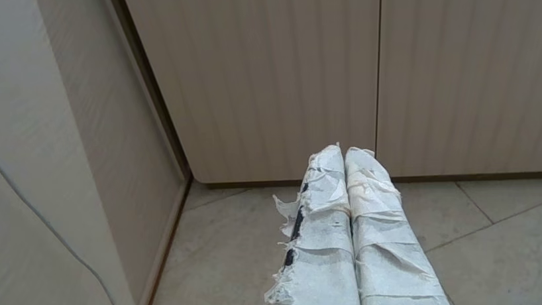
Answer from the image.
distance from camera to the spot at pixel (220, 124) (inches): 35.8
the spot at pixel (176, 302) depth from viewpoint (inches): 33.4
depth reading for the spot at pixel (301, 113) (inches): 34.1
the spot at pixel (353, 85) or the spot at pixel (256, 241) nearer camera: spot at pixel (353, 85)
